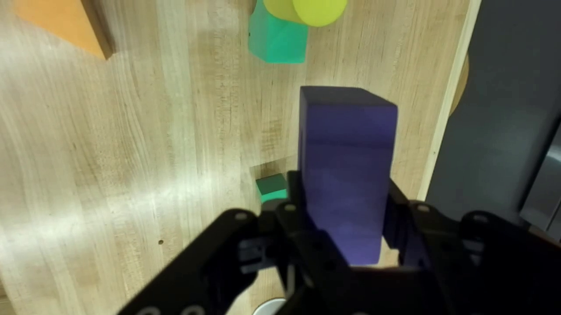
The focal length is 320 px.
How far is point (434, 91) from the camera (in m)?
0.453
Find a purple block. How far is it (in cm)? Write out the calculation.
Location: (349, 144)
Edges: (301, 174), (389, 178)
Size in pixels = sqrt((389 - 301)^2 + (178 - 174)^2) = 88 px
Actual size: about 3.9 cm
Depth = focal length * actual size / size in pixels = 320 * 3.9 / 88 = 14.2 cm
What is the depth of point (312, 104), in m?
0.134
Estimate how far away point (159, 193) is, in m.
0.395
